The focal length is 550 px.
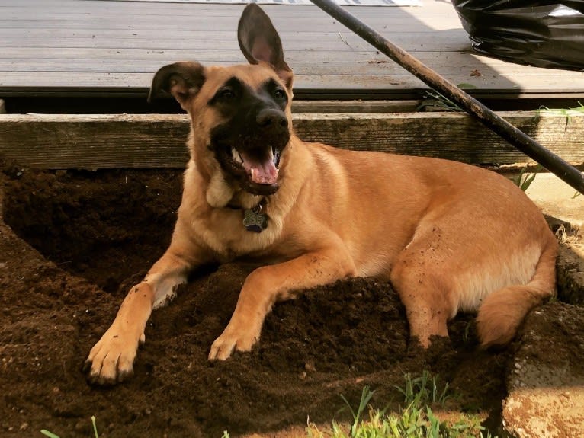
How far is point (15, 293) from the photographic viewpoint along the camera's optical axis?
102 inches

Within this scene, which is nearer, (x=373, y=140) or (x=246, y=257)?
(x=246, y=257)

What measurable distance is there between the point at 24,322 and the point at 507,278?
2247 millimetres

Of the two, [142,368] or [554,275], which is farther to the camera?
[554,275]

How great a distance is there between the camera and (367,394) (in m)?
1.98

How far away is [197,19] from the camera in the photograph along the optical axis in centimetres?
600

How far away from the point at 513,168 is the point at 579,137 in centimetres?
49

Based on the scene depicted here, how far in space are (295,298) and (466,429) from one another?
100cm

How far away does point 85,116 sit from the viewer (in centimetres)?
352

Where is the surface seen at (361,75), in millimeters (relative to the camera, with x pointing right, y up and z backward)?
(573, 1183, -4520)

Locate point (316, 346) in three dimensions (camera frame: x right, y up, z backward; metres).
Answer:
(0.10, -0.54, -2.33)

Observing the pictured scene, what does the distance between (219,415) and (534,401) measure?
1079 mm

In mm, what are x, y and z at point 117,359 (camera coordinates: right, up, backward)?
(-682, -547, -2145)

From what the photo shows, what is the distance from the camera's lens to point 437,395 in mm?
2029

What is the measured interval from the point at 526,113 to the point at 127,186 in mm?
2802

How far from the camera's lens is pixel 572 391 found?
1.90 metres

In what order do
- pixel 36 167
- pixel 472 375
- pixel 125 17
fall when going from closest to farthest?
1. pixel 472 375
2. pixel 36 167
3. pixel 125 17

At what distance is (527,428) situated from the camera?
5.81ft

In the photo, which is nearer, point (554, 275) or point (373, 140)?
point (554, 275)

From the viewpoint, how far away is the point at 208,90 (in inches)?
112

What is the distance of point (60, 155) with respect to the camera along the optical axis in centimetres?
357

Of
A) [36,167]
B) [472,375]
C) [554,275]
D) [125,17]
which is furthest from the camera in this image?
[125,17]

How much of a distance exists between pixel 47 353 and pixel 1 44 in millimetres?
3606
